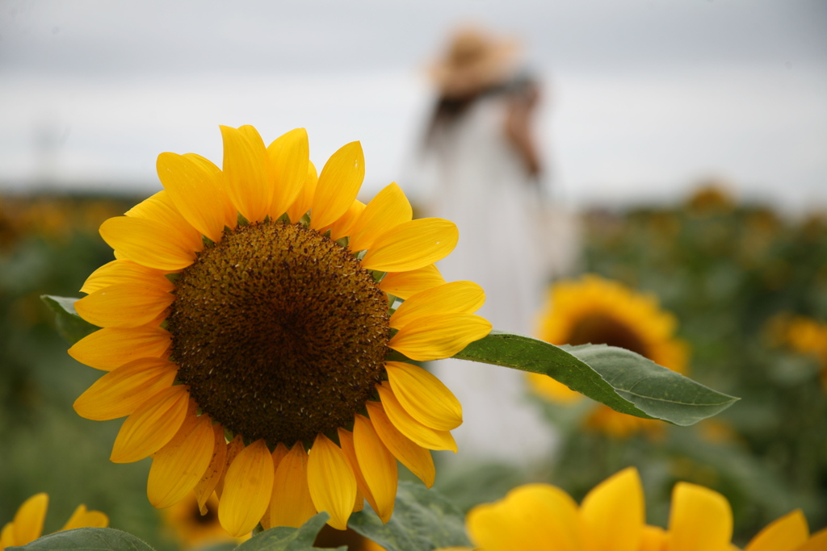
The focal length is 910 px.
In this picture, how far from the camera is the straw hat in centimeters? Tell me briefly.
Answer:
The straw hat sits about 296.2 cm away.
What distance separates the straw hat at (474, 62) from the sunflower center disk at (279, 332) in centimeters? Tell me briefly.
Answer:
They're about 257.1 cm apart.
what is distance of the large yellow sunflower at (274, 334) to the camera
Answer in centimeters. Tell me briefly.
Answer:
Its depth is about 51.1 cm.
